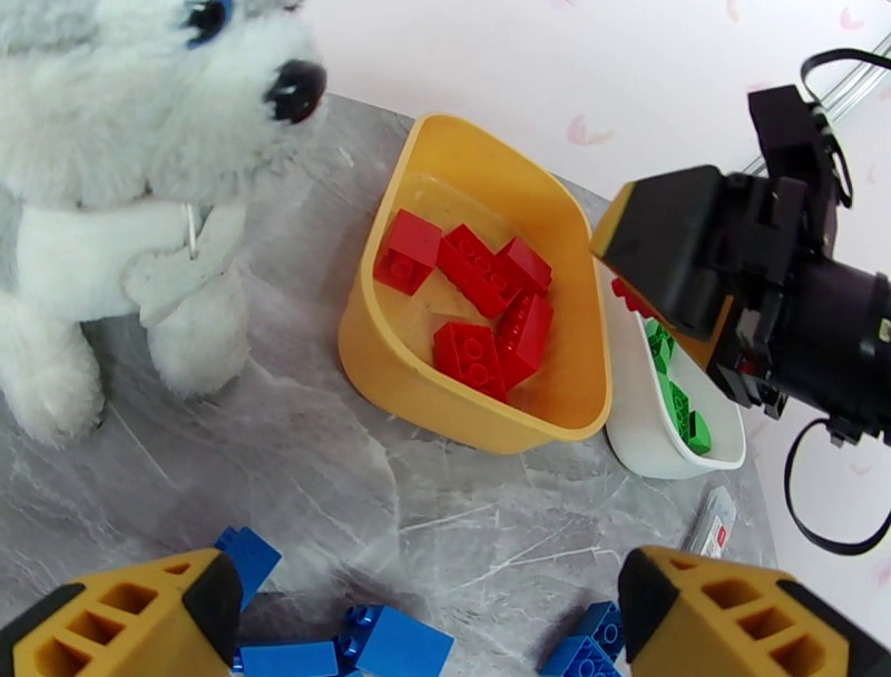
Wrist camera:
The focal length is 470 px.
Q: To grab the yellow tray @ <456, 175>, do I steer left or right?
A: right
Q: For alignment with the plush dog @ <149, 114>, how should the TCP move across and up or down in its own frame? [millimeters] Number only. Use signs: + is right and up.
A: (-58, 94)
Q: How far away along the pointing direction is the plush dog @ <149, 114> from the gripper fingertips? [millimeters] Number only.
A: 26
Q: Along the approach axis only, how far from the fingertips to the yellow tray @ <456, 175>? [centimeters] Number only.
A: 33.9
